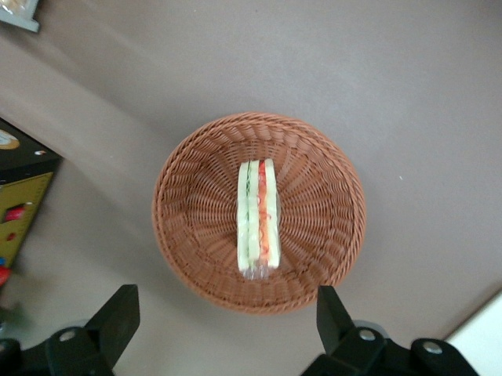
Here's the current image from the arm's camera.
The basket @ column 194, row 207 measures 291 millimeters across.
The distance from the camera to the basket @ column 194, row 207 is 468 millimeters.
